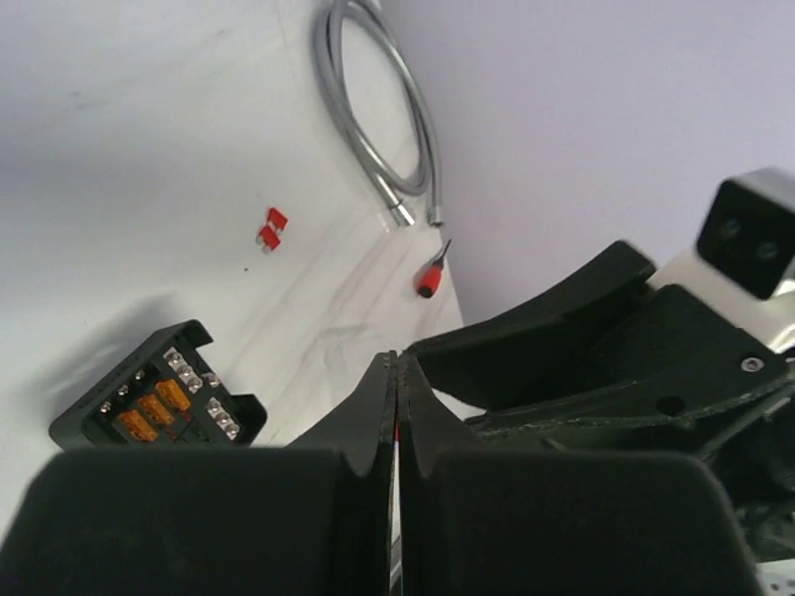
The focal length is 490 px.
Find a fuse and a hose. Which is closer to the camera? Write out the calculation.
Fuse: at (169, 388), depth ≈ 26.4 cm
Hose: at (327, 49), depth ≈ 51.5 cm
Compare the depths: 26.4 < 51.5
Closer: fuse
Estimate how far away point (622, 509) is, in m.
0.031
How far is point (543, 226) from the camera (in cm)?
68.7
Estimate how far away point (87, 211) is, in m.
0.277
